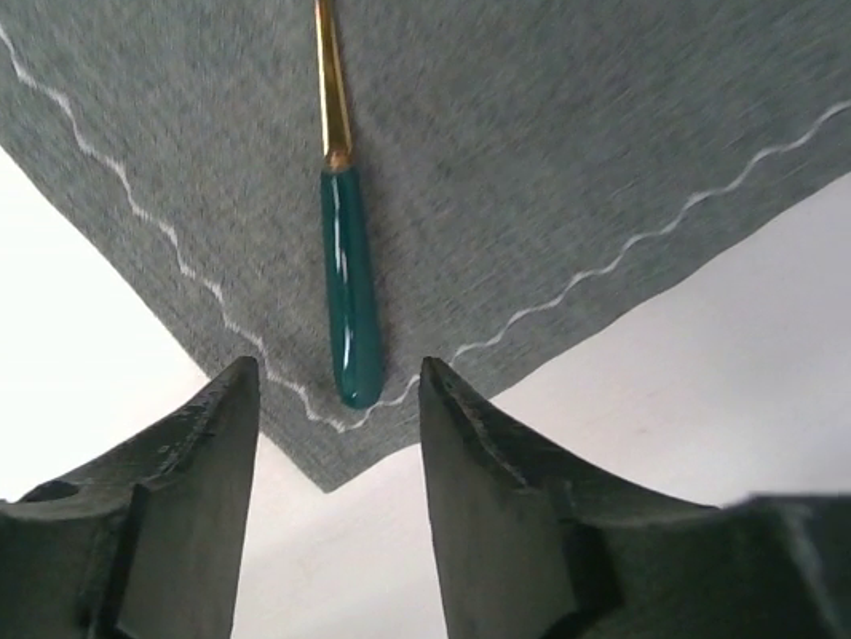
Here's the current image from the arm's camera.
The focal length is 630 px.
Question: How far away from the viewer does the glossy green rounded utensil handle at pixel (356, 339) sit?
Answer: About 20 centimeters

